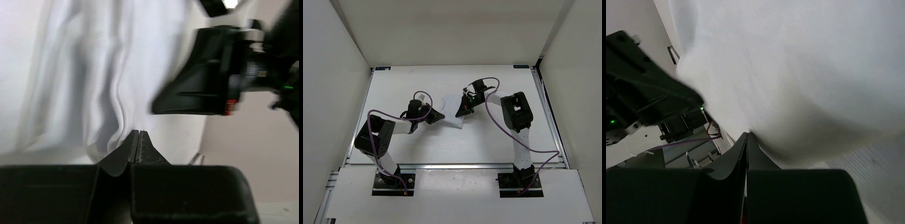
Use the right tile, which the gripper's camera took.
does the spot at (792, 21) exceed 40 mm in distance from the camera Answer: yes
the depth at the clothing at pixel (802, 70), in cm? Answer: ~10.0 cm
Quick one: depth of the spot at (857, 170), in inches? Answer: ~4.2 in
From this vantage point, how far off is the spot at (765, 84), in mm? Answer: ~137 mm
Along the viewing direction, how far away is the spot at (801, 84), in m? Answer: ~0.105 m
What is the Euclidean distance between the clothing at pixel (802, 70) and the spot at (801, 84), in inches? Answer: ~0.3 in
